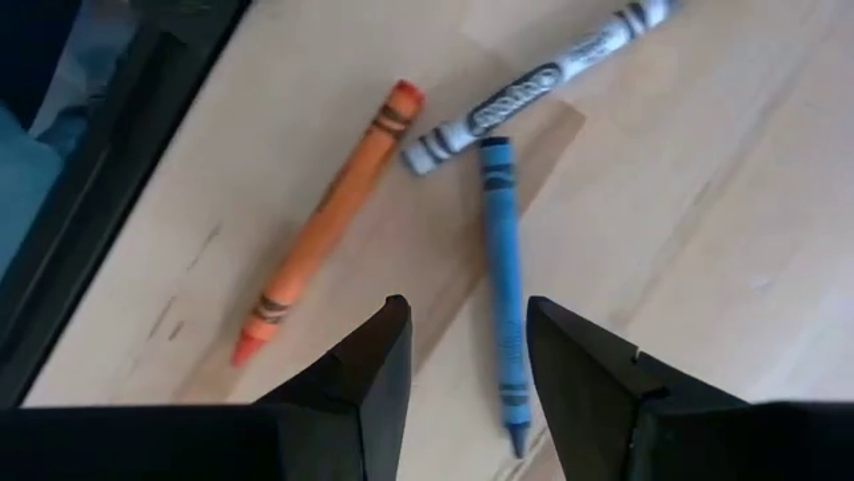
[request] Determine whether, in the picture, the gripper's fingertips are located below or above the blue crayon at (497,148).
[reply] below
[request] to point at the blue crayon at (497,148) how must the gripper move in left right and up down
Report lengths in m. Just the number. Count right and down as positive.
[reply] 0.006, -0.038
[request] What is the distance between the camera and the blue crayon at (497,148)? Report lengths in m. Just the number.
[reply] 0.115
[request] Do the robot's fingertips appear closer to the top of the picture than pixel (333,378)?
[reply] yes
